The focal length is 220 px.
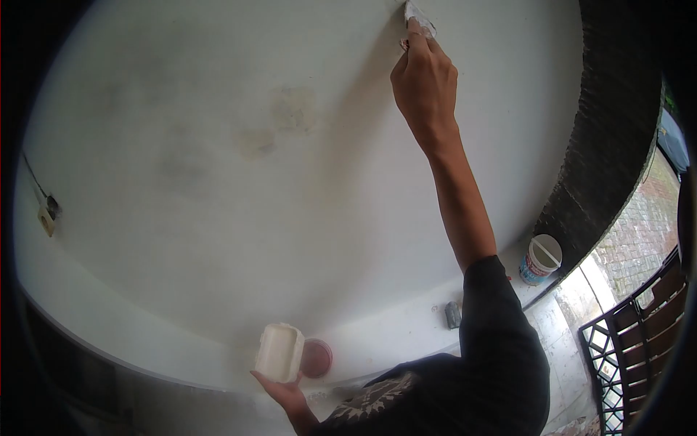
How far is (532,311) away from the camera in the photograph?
3.625 feet

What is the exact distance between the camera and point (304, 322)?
2.715 ft

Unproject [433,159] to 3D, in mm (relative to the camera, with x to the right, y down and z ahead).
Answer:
(93, -75, 242)

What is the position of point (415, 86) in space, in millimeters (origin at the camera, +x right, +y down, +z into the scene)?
(64, -143, 196)

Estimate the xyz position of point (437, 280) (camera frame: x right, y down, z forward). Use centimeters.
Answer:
(35.9, 24.8, 90.0)

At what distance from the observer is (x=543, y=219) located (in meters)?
0.801

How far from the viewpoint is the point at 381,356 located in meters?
0.828

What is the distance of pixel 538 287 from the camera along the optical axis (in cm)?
77.7

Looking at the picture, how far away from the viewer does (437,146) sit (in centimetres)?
22.8

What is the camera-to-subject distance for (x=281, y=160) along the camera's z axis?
0.333m

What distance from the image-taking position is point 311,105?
0.282m

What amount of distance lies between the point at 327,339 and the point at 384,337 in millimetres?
255

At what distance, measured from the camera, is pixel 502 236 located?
0.924 m
